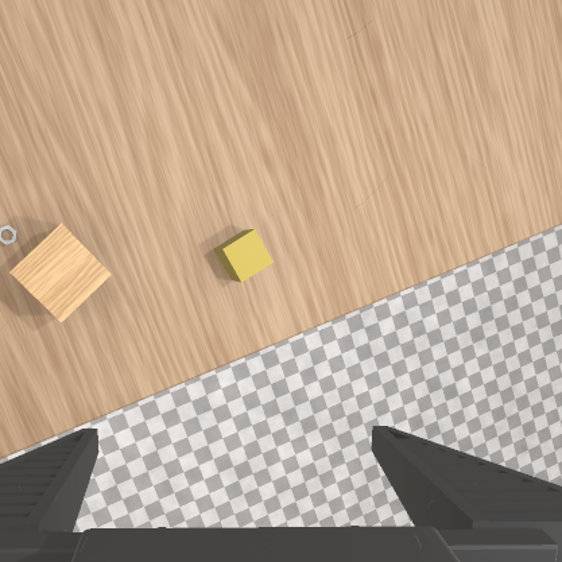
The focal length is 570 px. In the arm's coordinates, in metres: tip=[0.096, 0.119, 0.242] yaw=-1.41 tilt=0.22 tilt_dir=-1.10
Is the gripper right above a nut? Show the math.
Nut: pixel (12, 231)
Going straight down, the gripper lands at: (133, 316)
Offset right in the image ~ -0.088 m
Offset up in the image ~ 0.068 m
Image right, in the arm's axes = (cos(yaw), sin(yaw)) = (cos(-1.41), sin(-1.41)) = (0.160, -0.987)
Image up, in the arm's axes = (-sin(yaw), cos(yaw)) = (0.987, 0.160)
Move = offset right * image right + offset up * image up = -0.088 * (0.160, -0.987) + 0.068 * (0.987, 0.160) = (0.053, 0.098) m
New position = tip + move = (0.096, 0.119) + (0.053, 0.098) = (0.149, 0.217) m
Distance to move = sqrt(0.053**2 + 0.098**2) = 0.111 m
Lined up (within 0.02 m)? 0.111 >= 0.02, so no
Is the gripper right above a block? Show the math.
Block: pixel (61, 272)
Going straight down, the gripper lands at: (133, 316)
Offset right in the image ~ -0.054 m
Offset up in the image ~ 0.038 m
Image right, in the arm's axes = (cos(yaw), sin(yaw)) = (cos(-1.41), sin(-1.41)) = (0.160, -0.987)
Image up, in the arm's axes = (-sin(yaw), cos(yaw)) = (0.987, 0.160)
Move = offset right * image right + offset up * image up = -0.054 * (0.160, -0.987) + 0.038 * (0.987, 0.160) = (0.029, 0.059) m
New position = tip + move = (0.096, 0.119) + (0.029, 0.059) = (0.125, 0.178) m
Distance to move = sqrt(0.029**2 + 0.059**2) = 0.066 m
Lined up (within 0.02 m)? 0.066 >= 0.02, so no
